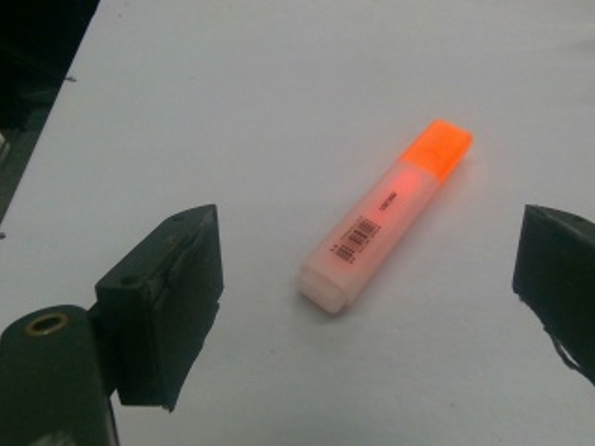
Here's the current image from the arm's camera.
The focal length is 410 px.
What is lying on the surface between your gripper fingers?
A highlighter
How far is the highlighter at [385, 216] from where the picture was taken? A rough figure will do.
17 cm
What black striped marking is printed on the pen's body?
A barcode
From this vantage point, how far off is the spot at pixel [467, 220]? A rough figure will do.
19 cm
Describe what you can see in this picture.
An orange-capped highlighter with a pale, translucent body lies on a plain whitish surface between the two dark fingers of my gripper.
